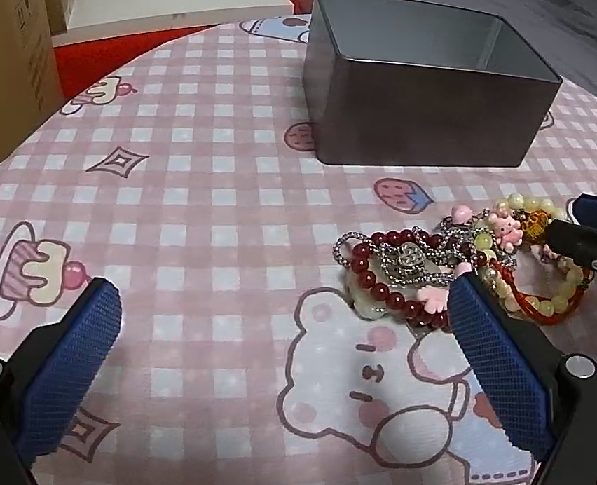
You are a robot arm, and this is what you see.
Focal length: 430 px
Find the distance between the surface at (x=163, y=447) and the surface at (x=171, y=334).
Best guess: 4.7 cm.
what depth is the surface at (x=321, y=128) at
I'd estimate 22.7 cm.
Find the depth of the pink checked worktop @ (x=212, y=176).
It's about 22.3 cm away.
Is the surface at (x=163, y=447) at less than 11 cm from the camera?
Nope.
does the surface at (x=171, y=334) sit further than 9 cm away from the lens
Yep.
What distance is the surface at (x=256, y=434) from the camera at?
Its depth is about 14.9 cm.
